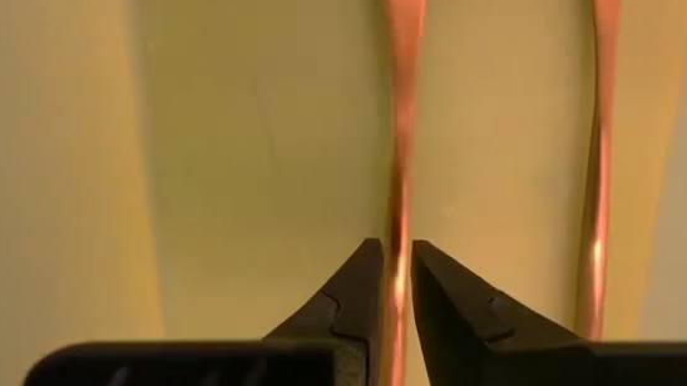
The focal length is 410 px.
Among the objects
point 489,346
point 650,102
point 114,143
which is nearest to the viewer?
point 489,346

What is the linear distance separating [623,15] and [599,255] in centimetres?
7.7

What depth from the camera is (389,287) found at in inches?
4.92

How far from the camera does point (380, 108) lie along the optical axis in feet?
0.373

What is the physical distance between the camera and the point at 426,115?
11.7cm

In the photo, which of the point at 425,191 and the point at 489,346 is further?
the point at 425,191

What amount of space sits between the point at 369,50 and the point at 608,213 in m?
0.097

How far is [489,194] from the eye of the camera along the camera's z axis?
0.127 meters

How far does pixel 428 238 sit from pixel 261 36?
0.249 ft

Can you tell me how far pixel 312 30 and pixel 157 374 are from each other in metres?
0.091

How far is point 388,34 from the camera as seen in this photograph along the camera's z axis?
109 millimetres

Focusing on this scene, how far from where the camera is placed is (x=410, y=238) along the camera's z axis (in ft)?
0.408

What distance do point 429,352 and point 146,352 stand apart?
0.222 ft

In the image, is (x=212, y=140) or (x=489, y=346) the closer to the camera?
(x=489, y=346)

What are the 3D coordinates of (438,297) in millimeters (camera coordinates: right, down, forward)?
(19, 21, 80)

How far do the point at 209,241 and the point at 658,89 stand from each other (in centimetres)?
14.8

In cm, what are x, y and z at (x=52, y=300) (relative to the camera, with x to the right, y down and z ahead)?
(-7.8, 2.9, 11.2)

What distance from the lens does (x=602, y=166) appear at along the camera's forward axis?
0.417 ft

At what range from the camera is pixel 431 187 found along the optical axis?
12.3 centimetres

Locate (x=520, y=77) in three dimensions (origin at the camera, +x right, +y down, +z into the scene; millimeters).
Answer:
(53, -35, 118)

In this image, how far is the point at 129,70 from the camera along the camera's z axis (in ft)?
0.326

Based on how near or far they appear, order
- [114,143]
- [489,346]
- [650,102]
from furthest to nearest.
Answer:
[650,102]
[114,143]
[489,346]
